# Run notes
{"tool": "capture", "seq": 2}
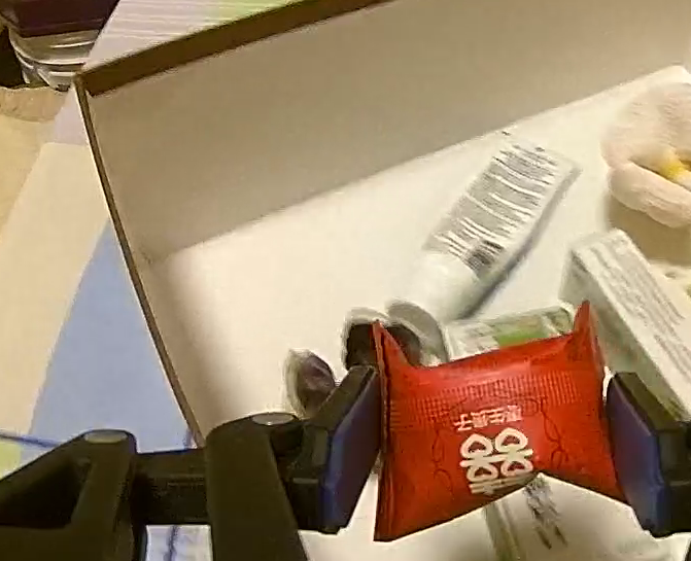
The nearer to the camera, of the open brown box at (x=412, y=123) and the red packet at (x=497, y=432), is the red packet.
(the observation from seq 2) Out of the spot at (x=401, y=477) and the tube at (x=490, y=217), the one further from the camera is the tube at (x=490, y=217).
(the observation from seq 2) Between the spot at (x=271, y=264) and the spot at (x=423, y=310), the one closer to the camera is the spot at (x=423, y=310).
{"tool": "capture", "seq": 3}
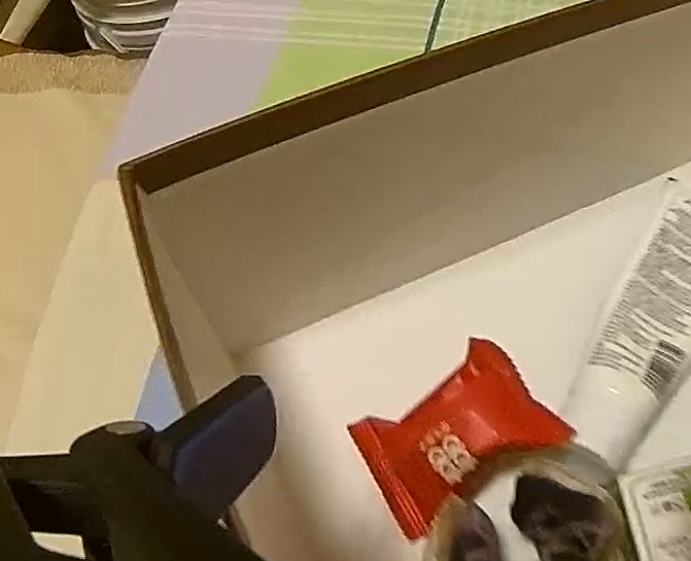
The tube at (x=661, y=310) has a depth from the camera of 267mm.
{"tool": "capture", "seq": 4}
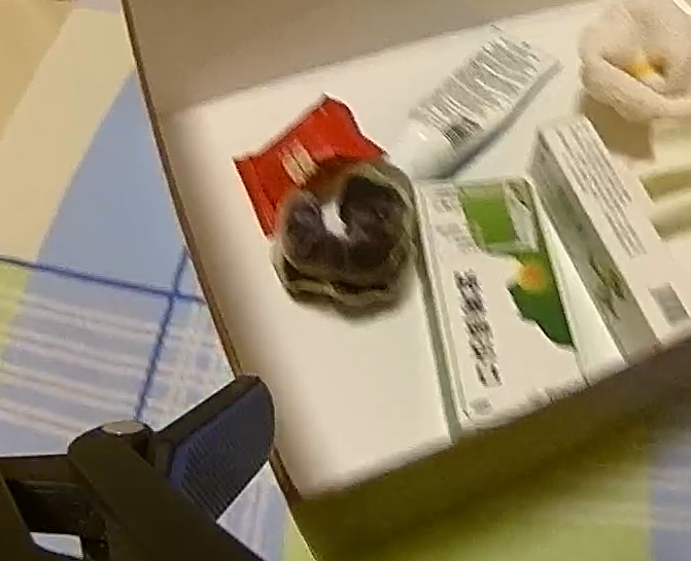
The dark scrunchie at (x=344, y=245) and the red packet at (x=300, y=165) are 51mm apart.
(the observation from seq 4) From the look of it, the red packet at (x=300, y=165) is 344mm from the camera.
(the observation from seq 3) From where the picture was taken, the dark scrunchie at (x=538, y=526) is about 217mm away.
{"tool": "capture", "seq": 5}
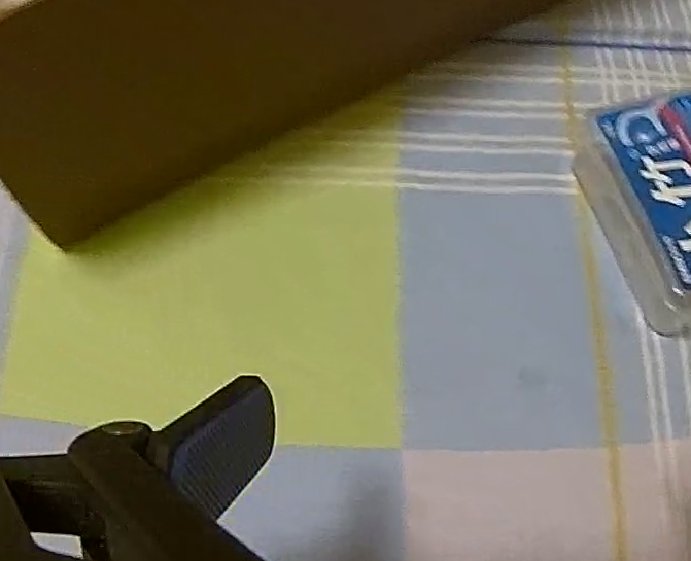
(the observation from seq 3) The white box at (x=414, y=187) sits 247mm from the camera.
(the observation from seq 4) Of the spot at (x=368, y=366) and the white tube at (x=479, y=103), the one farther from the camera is the white tube at (x=479, y=103).
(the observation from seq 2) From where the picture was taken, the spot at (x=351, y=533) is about 285mm away.
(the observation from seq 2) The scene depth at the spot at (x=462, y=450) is 141mm.
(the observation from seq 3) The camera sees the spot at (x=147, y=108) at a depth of 368mm.
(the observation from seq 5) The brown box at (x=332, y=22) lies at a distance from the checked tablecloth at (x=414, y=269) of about 92mm.
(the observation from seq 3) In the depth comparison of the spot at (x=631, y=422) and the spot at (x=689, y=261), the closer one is the spot at (x=631, y=422).
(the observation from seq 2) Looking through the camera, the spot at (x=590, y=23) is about 366mm away.
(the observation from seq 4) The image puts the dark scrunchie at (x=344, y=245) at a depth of 316mm.
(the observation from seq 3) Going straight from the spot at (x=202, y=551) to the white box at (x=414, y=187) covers 185mm.
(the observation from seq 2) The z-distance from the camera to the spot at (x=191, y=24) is 475mm.
